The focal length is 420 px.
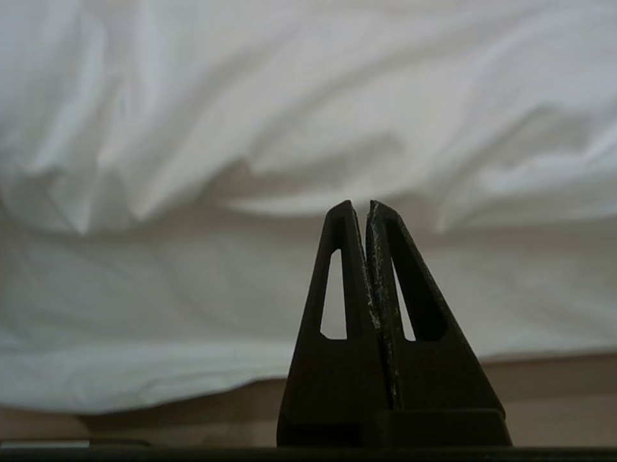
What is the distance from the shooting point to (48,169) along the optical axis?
0.894 feet

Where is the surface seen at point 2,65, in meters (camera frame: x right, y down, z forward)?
(-0.190, -0.103, 0.269)

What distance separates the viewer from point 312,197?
0.29 metres

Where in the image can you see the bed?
(599, 299)

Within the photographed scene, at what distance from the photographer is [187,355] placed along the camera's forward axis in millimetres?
462

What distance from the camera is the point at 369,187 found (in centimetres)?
26.6

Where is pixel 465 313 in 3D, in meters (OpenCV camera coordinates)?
(0.158, 0.083, 0.404)

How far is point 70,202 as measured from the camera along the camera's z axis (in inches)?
11.46

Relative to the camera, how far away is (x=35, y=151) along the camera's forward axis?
0.28m

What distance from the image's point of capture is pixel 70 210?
0.970ft

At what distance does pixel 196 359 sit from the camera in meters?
0.46

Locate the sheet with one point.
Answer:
[243,289]
